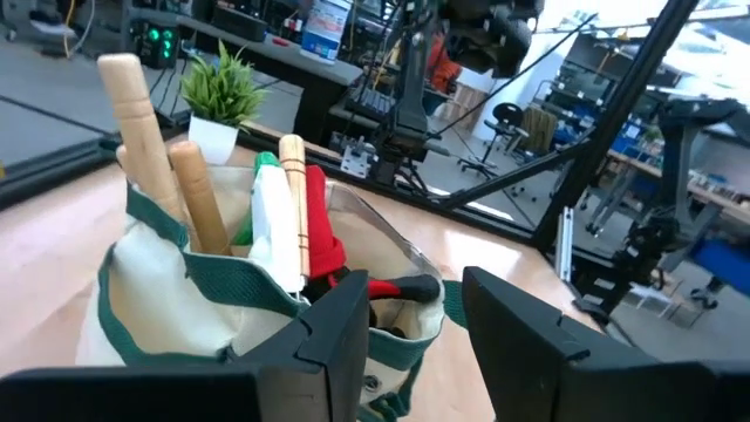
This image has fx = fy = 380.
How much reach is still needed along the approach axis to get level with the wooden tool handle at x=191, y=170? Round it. 11 cm.
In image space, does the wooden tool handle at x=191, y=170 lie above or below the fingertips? Above.
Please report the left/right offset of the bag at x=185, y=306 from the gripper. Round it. Left: 10 cm.
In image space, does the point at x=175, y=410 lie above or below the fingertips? Below.
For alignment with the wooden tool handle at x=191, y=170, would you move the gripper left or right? Left.
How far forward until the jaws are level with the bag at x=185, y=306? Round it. 5 cm.
